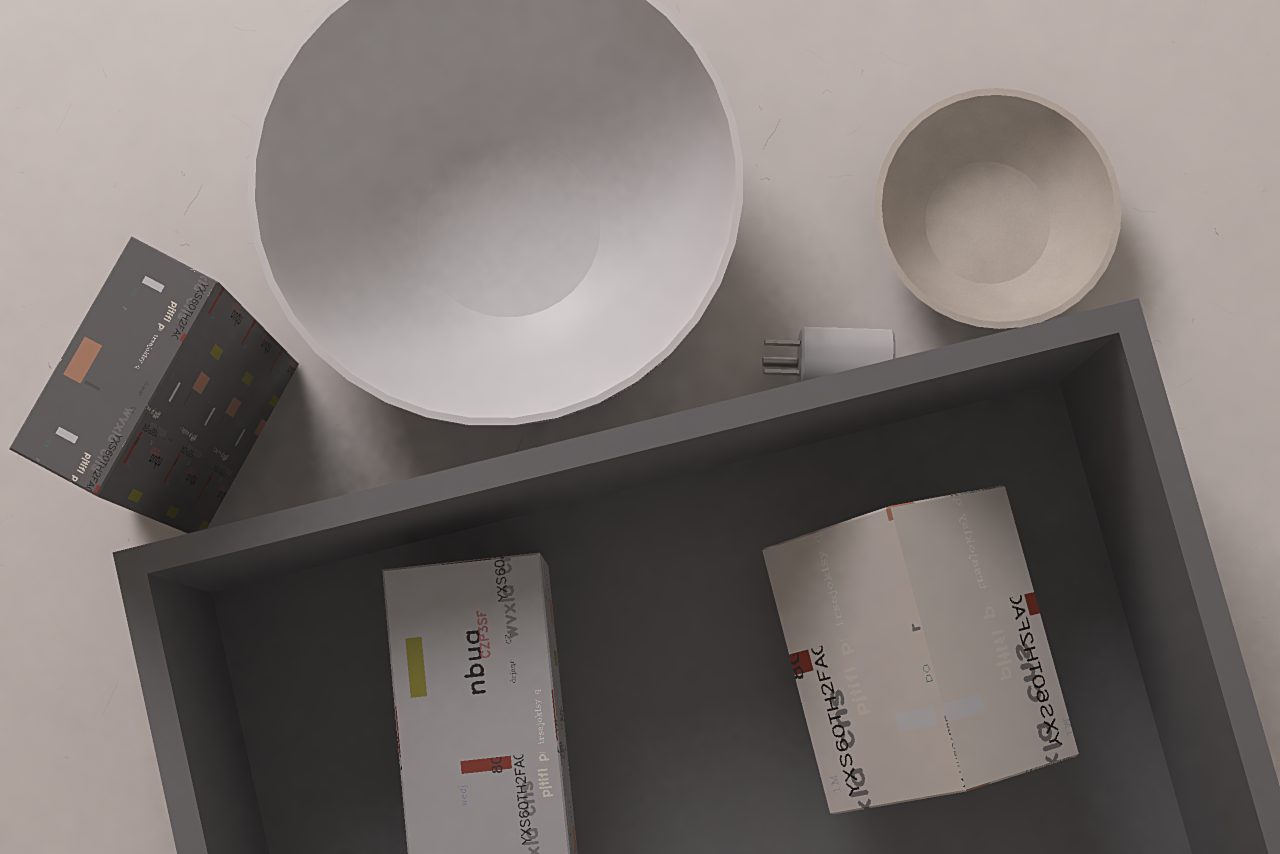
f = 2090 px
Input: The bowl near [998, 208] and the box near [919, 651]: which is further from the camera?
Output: bowl
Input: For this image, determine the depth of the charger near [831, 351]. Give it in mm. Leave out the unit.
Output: 881
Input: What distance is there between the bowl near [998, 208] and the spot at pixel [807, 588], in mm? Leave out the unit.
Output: 201
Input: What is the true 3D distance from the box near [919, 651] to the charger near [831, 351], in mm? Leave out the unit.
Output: 148
